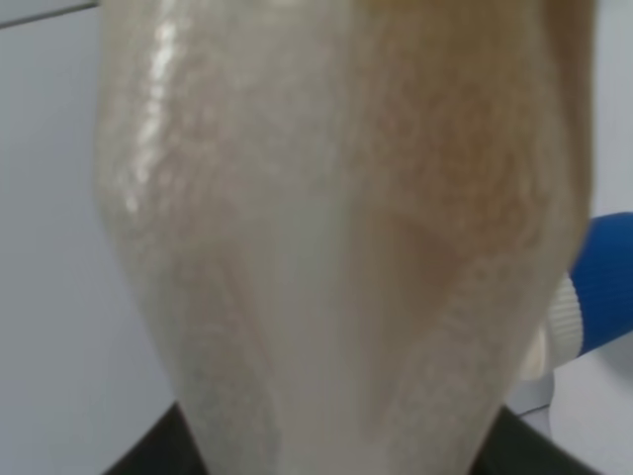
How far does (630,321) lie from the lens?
0.347 meters

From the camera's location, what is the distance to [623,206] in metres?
0.401

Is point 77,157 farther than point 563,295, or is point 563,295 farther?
point 77,157

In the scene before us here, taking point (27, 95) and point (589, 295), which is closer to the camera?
point (589, 295)

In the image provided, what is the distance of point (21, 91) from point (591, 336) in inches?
18.13

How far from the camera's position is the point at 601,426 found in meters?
0.443

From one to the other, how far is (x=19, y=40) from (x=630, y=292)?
19.09 inches

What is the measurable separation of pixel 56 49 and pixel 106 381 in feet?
0.904

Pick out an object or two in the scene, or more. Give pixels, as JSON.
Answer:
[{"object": "bottle", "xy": [336, 237]}]

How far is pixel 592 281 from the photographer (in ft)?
1.129

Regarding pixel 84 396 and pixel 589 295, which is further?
pixel 84 396

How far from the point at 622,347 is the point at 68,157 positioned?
43.8cm

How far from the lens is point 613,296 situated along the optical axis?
344mm

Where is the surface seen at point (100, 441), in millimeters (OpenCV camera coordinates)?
(-182, 176, 514)

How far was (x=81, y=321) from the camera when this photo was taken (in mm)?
503

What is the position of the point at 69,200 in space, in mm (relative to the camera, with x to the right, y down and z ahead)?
(-202, -28, 499)

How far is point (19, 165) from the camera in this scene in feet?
1.640

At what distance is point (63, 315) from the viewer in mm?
503
